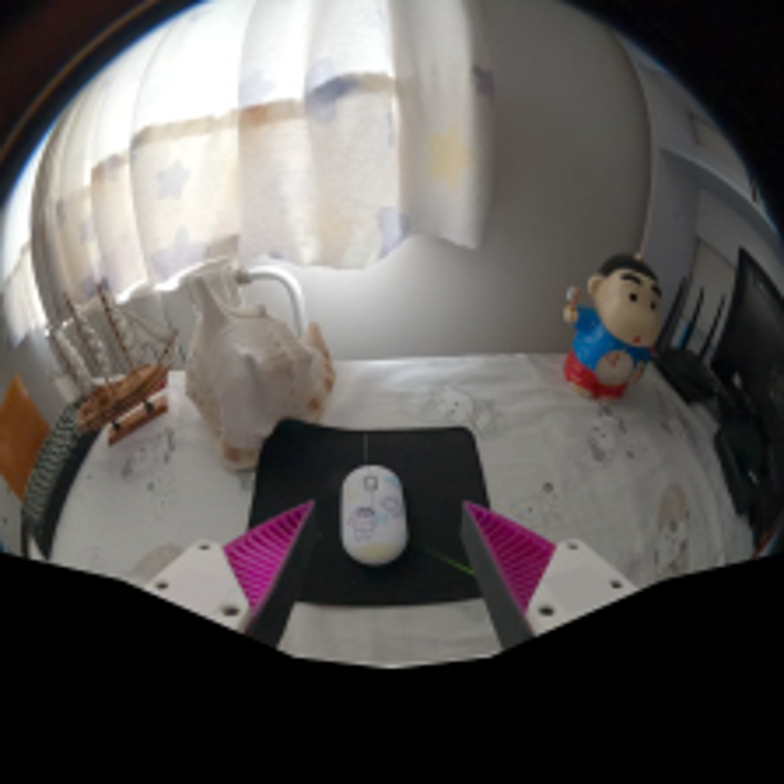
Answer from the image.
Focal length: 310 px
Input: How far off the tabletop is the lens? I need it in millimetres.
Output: 286
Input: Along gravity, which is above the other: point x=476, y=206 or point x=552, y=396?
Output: point x=476, y=206
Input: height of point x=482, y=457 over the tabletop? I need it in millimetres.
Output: 0
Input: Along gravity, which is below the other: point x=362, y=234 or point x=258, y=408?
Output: point x=258, y=408
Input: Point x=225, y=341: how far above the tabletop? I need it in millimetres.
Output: 130
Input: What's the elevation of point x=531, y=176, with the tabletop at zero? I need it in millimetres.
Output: 280
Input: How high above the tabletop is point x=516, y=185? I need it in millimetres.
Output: 250
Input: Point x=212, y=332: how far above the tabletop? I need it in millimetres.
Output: 134
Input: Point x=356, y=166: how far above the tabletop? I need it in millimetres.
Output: 269
